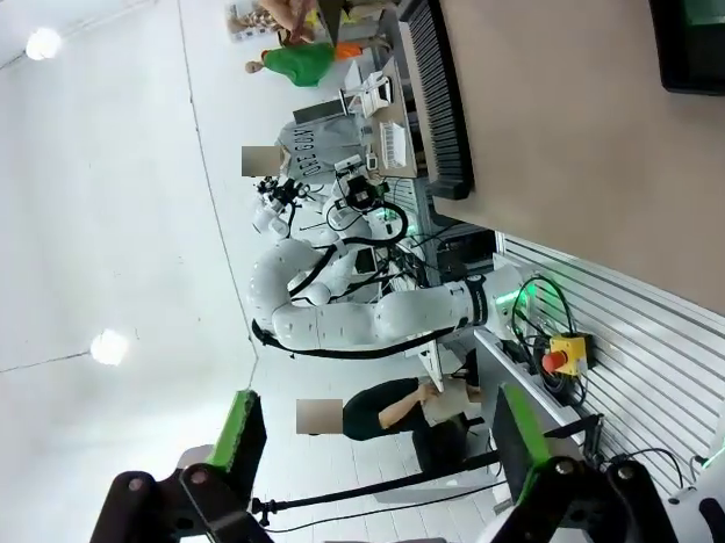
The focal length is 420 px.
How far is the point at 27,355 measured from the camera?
13.860 ft

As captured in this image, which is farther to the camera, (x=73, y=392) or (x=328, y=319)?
(x=73, y=392)

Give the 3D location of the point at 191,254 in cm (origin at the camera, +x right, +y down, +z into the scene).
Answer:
(-228.9, -23.1, 526.8)

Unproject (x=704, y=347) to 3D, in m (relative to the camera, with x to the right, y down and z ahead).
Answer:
(0.482, 0.105, 0.439)

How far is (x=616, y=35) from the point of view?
33.0 cm

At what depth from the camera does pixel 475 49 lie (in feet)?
2.179

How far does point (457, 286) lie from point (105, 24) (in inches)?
228.90

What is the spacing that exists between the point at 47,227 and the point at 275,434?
4.262 m

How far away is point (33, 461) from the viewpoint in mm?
3571

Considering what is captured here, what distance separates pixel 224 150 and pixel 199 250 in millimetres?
1358

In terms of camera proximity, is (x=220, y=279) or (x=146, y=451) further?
(x=220, y=279)

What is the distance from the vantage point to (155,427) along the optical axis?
171.91 inches

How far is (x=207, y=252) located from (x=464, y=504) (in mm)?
4314

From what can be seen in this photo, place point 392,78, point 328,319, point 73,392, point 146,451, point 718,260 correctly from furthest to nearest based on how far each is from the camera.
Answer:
1. point 73,392
2. point 146,451
3. point 392,78
4. point 328,319
5. point 718,260

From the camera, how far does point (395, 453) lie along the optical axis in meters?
3.680

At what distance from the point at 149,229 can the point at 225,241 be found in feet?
3.544

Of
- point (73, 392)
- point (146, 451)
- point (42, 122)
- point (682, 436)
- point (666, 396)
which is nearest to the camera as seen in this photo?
point (682, 436)

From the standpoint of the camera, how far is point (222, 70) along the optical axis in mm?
4662

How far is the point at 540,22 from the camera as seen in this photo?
452 millimetres

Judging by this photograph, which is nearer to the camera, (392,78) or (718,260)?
(718,260)

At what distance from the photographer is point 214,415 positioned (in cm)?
459.2

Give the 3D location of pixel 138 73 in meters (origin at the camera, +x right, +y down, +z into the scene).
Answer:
(-2.881, -2.565, 4.428)

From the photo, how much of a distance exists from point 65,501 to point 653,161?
4.868m
